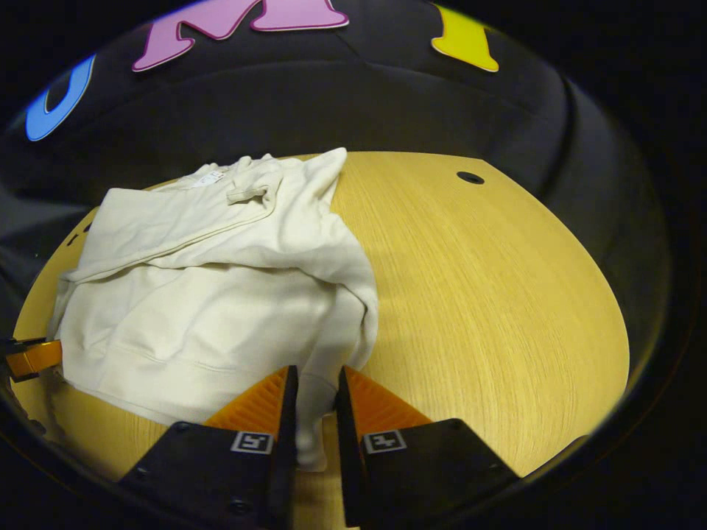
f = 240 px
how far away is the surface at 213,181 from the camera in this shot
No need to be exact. around 37 centimetres
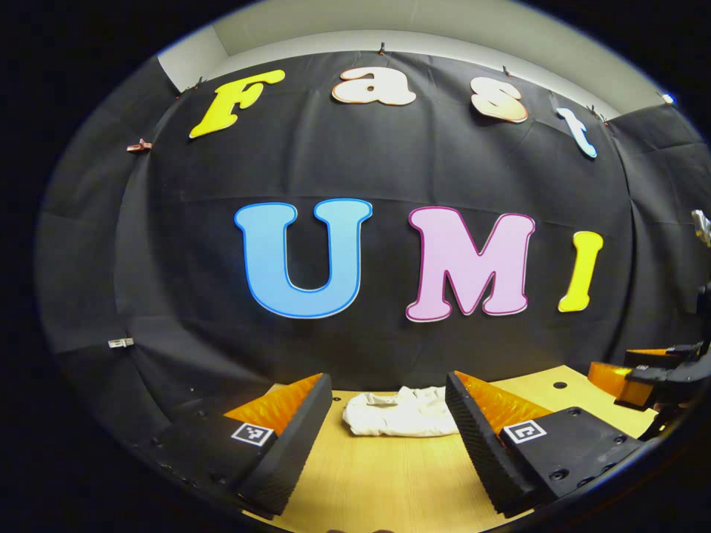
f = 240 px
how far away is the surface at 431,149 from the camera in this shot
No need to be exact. around 49 centimetres
